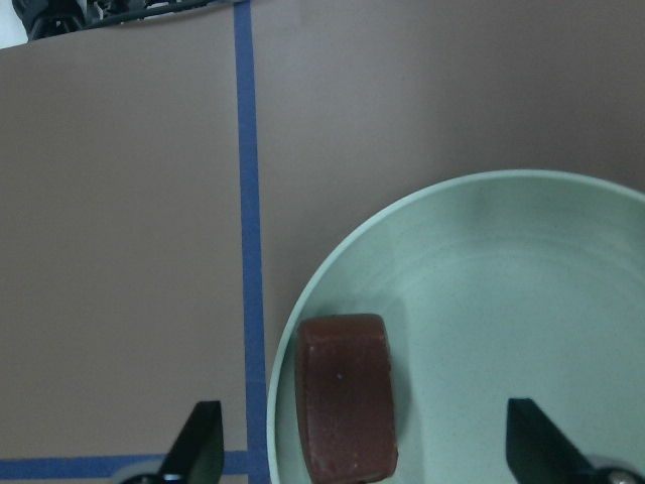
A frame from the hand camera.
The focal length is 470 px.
Operator: Which object lies further away from the lens, the point at <478, 249> or the point at <117, 304>? Answer in a sentence.
Robot: Measured from the camera, the farther of the point at <478, 249> and the point at <117, 304> is the point at <117, 304>.
Operator: The point at <231, 129> closer than 11 cm to the lens?
Robot: Nope
Operator: How far is the point at <375, 149> located from the point at <231, 129>? Answer in a sentence.
Robot: A straight line from the point at <375, 149> to the point at <231, 129> would be 7.7 cm long.
Operator: If I'm looking through this camera, how far away is the point at <350, 130>? Answer in a sentence.
Robot: Relative to the camera, the point at <350, 130> sits at a depth of 23.3 cm.
Operator: Estimate the distance that separates the point at <350, 130> and the point at <144, 380>. Answer in a sentence.
Robot: The 3D distance between the point at <350, 130> and the point at <144, 380> comes to 15.8 cm.
